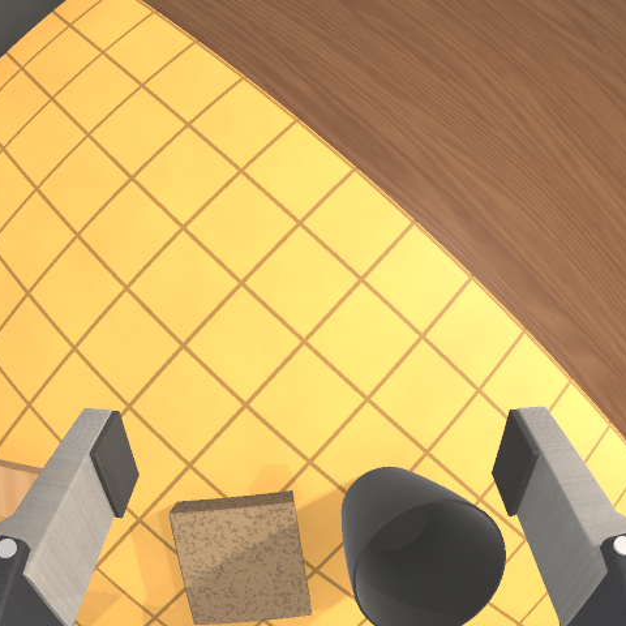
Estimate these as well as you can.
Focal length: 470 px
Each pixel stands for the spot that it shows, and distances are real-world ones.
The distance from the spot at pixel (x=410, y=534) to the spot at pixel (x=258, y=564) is 3 inches.
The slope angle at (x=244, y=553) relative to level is 0°.
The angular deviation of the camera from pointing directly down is 7°.
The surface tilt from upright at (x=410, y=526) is 90°.
